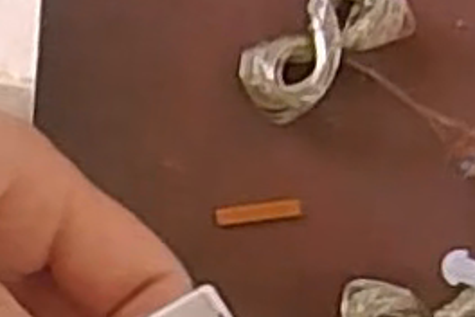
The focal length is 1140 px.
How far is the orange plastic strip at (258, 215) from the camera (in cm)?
30.1
